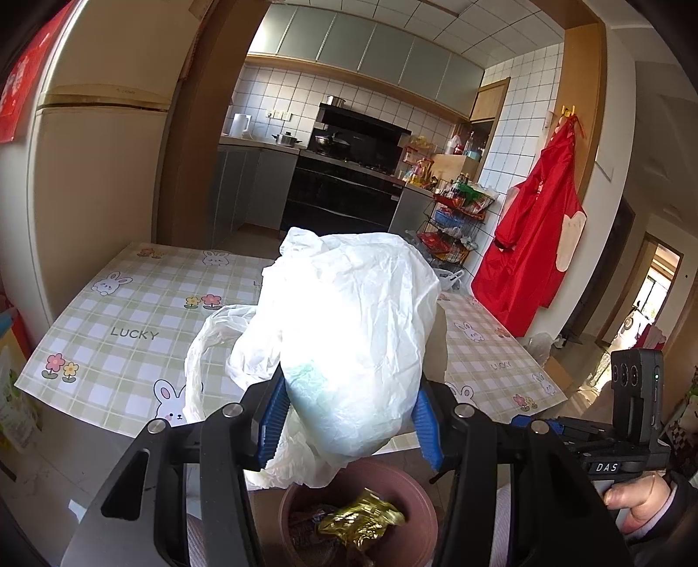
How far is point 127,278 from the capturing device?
44.8 cm

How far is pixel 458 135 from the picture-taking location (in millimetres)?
2159

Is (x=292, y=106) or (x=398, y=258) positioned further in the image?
(x=292, y=106)

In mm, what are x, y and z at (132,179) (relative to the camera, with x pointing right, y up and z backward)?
(-598, 310, -521)

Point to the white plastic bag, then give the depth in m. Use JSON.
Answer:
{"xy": [349, 332], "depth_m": 0.096}

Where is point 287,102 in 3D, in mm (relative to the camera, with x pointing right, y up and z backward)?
(-608, 1902, -2187)

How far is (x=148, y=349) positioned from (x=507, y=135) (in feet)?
7.334

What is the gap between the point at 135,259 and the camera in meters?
0.519

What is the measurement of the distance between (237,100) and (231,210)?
1.504 m

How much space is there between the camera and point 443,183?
2096 millimetres

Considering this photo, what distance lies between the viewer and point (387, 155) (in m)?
2.416

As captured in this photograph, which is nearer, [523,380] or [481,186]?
[523,380]

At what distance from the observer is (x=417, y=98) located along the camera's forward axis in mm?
2028

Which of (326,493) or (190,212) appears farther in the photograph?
(190,212)

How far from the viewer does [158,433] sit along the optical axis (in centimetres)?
5.8

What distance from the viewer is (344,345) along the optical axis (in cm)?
9.5

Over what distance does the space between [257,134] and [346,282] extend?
2.869 meters

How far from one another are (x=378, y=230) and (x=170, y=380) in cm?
218.5
